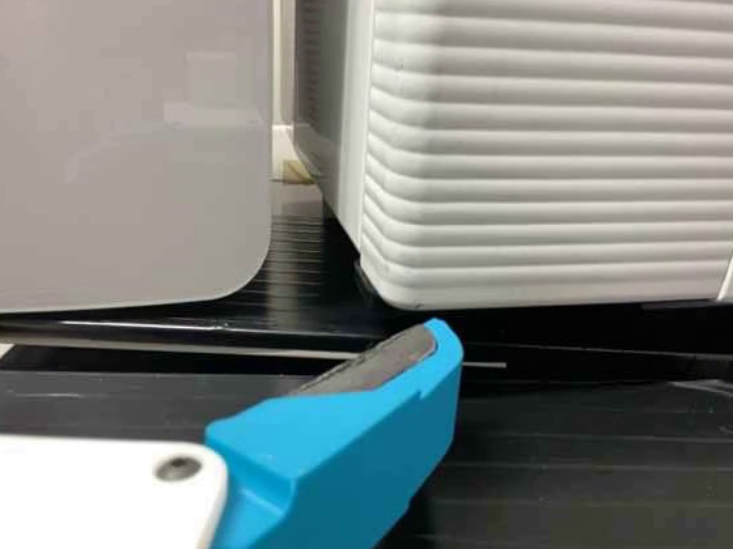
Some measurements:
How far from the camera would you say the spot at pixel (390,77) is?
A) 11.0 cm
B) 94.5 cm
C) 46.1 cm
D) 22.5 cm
D
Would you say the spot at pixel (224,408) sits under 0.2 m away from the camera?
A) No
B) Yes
A
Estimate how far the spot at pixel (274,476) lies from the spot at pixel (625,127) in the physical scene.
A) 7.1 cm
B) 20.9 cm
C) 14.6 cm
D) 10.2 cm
B
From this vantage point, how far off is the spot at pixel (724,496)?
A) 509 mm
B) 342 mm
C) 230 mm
C
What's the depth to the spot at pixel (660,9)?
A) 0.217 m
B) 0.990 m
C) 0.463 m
A
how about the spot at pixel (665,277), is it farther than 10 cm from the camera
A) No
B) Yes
B
